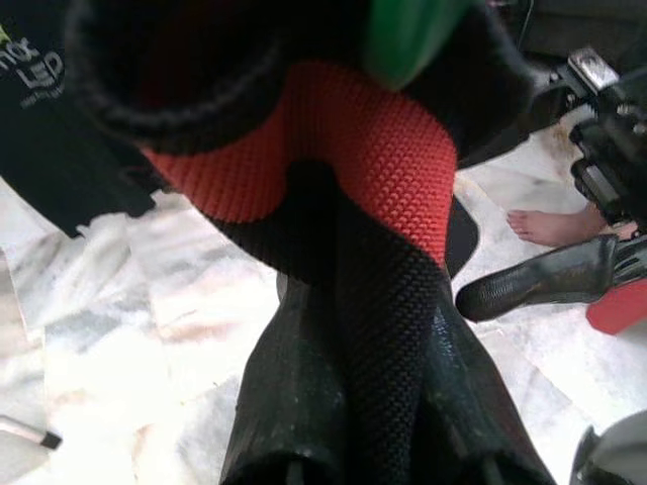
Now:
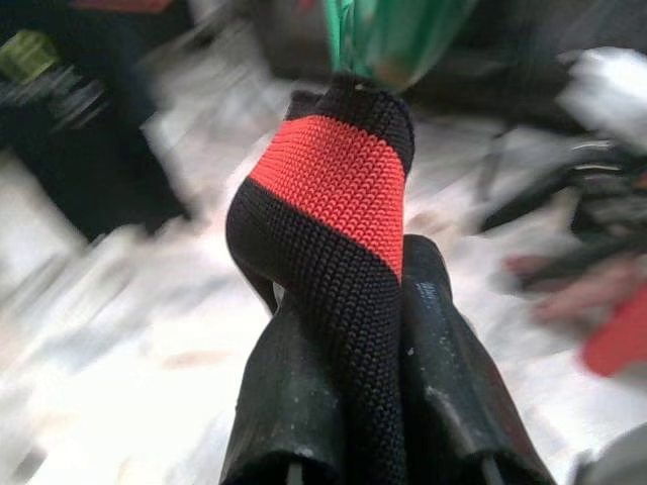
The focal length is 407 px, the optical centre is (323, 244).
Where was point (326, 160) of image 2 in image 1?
moved
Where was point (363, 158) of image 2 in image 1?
moved
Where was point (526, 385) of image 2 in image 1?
[529, 347]
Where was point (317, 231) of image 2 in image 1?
moved
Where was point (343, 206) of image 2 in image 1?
moved
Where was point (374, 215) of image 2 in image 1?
moved
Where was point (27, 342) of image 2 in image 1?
[31, 323]
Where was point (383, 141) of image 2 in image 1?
moved
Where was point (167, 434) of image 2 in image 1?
[177, 410]
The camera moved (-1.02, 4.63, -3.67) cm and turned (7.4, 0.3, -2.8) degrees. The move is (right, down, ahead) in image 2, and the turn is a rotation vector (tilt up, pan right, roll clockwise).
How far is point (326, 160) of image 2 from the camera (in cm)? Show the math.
Match in image 1: it moved, so can't triangulate
Estimated depth ≈ 6.2 cm
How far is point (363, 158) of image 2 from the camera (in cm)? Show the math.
Match in image 1: it moved, so can't triangulate
Estimated depth ≈ 6.2 cm
